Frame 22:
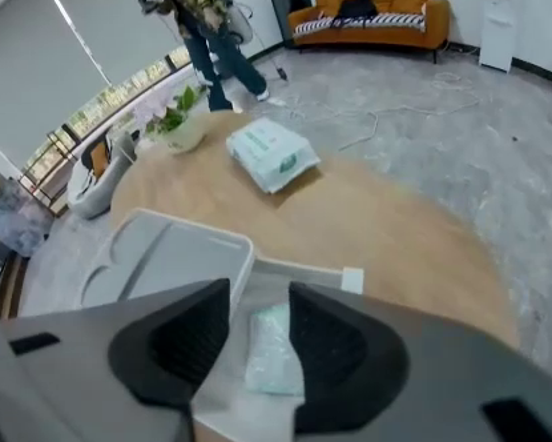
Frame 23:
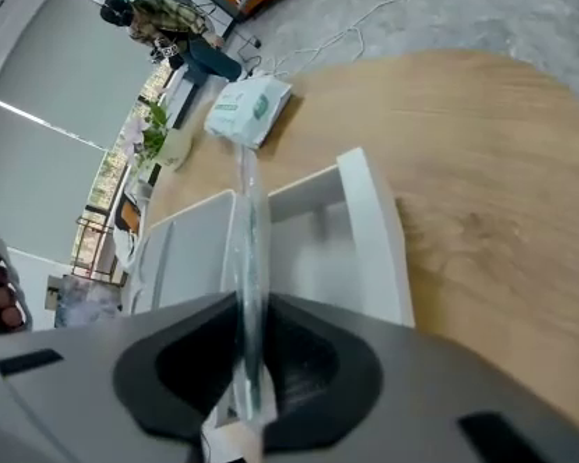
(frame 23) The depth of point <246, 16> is 1.97 m.
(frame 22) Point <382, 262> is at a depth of 0.25 m.
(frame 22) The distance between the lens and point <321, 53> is 1.97 m.
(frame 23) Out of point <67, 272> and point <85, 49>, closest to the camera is point <85, 49>.
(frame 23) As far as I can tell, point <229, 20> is 2.20 m from the camera.
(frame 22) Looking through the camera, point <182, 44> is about 2.05 m away.
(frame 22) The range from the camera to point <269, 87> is 1.82 m.
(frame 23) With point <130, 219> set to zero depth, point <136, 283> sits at -1.49 m.
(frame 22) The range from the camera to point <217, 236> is 0.24 m.
